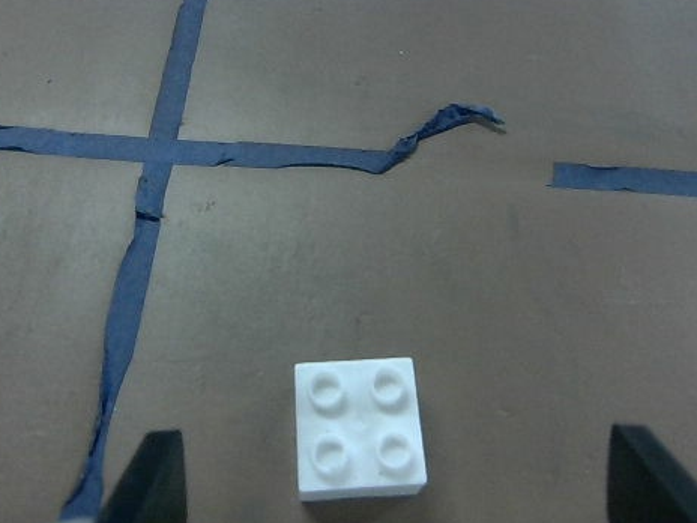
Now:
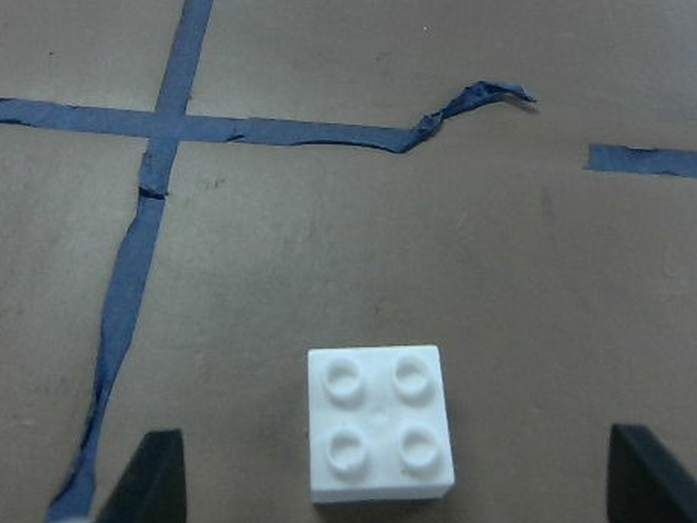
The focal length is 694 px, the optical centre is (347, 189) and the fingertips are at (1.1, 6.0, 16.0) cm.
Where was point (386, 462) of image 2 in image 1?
[365, 465]
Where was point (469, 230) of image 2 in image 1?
[442, 247]
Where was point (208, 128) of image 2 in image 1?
[198, 152]
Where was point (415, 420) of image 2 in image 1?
[391, 426]
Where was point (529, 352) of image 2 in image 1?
[496, 359]
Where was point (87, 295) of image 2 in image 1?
[91, 313]
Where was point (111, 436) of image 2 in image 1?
[117, 443]
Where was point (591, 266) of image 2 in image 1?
[553, 279]
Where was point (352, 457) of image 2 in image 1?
[335, 461]
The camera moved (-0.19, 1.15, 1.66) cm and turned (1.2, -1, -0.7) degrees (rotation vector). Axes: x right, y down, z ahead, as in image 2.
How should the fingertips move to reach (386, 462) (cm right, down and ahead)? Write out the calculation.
Match in image 1: (365, 465)
Lens distortion: small
Without the rotation = (365, 465) rotated by (-1.2, 1, 0.7) degrees = (374, 482)
Shift in y = 482 - 462 = 20 px
Pixels from centre = 482 - 189 = 293 px
Depth = (focal length × move down - pixels from centre × move ahead) / shift = (694 × 1.15 - 293 × 1.66) / 20 = (798.1 - 486.38) / 20 = 311.72 / 20 = 15.6 cm
Right of the camera = (x - centre x) × depth / focal length = (386 - 347) × 15.6 / 694 = 0.9 cm
Down from the camera = (y - centre y) × depth / focal length = (462 - 189) × 15.6 / 694 = 6.1 cm
From the fingertips = (right, down, depth) - fingertips = (0.9, 6.1, 15.6) - (1.1, 6.0, 16.0) = (-0.2, 0.1, -0.4) cm
Between the fingers? yes
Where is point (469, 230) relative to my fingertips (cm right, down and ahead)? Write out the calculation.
Match in image 1: (442, 247)
Lens distortion: small
Without the rotation = (442, 247) rotated by (-1.2, 1, 0.7) degrees = (454, 263)
Shift in y = 263 - 230 = 33 px
Pixels from centre = 263 - 189 = 74 px
Depth = (focal length × move down - pixels from centre × move ahead) / shift = (694 × 1.15 - 74 × 1.66) / 33 = (798.1 - 122.84) / 33 = 675.26 / 33 = 20.5 cm
Right of the camera = (x - centre x) × depth / focal length = (469 - 347) × 20.5 / 694 = 3.6 cm
Down from the camera = (y - centre y) × depth / focal length = (230 - 189) × 20.5 / 694 = 1.2 cm
From the fingertips = (right, down, depth) - fingertips = (3.6, 1.2, 20.5) - (1.1, 6.0, 16.0) = (2.5, -4.8, 4.5) cm
Between the fingers? no
